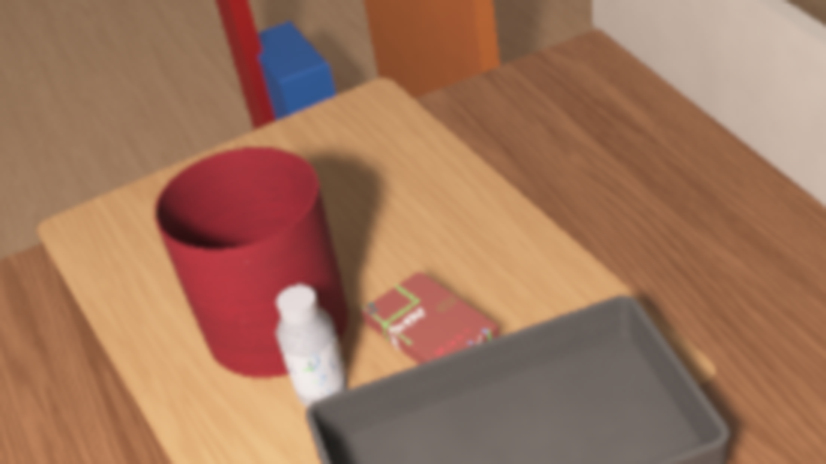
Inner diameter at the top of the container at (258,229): 13.3 cm
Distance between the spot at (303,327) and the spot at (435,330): 13.1 cm
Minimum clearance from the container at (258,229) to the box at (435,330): 1.6 cm
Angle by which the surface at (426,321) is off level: 0°
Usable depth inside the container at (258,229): 14.8 cm
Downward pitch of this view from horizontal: 40°
